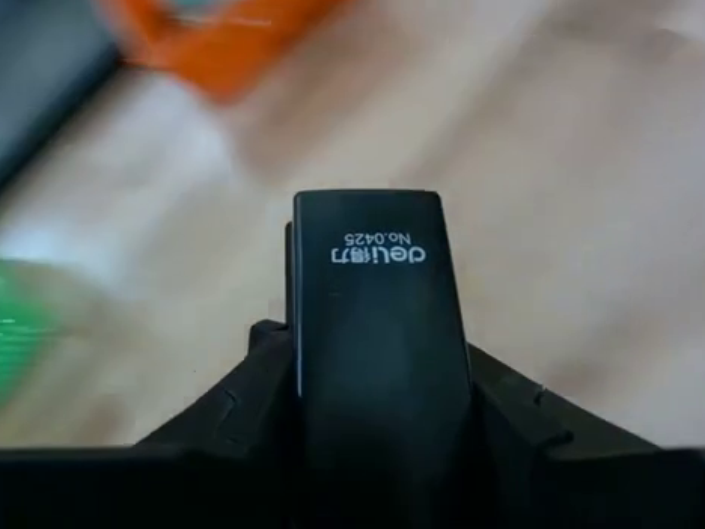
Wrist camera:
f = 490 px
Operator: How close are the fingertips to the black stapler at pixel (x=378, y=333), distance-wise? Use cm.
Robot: roughly 3.0 cm
